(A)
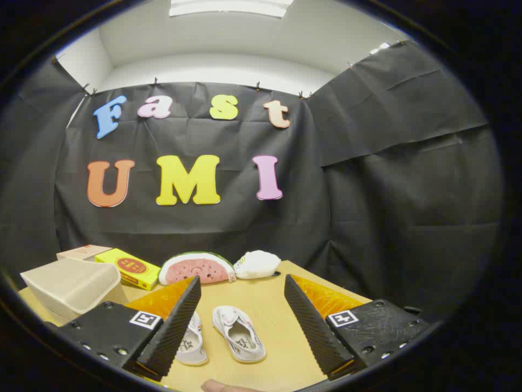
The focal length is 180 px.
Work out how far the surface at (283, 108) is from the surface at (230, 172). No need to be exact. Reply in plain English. I get 0.75 meters.
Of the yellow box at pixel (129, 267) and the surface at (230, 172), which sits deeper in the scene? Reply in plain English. Probably the surface at (230, 172).
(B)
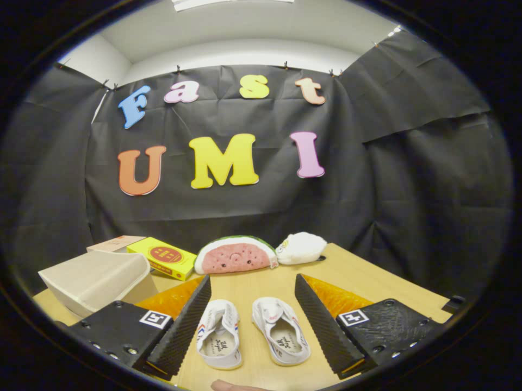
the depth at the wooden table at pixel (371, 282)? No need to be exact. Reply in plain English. Somewhere near 0.36 meters.
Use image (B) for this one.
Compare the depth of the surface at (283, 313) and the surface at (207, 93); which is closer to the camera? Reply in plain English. The surface at (283, 313), I think.
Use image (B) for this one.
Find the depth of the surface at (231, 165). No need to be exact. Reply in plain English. About 0.92 meters from the camera.
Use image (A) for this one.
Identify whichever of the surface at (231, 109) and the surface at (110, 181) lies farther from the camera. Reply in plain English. It's the surface at (231, 109).
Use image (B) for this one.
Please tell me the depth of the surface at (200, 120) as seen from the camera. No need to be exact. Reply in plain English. Roughly 0.90 meters from the viewpoint.
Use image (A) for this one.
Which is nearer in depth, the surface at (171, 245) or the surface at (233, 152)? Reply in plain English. The closer one is the surface at (171, 245).
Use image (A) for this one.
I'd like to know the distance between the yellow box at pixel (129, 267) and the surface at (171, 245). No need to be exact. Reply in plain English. Straight line: 0.35 meters.
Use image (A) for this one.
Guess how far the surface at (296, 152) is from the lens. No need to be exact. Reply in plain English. 1.14 meters.
